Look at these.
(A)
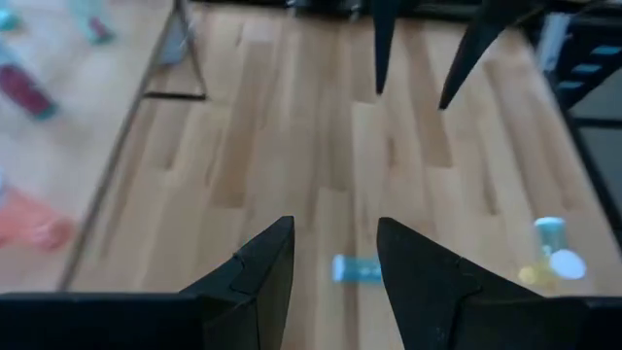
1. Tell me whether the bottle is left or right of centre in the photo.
left
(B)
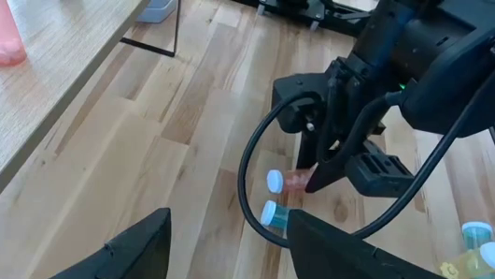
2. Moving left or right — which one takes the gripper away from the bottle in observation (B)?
left
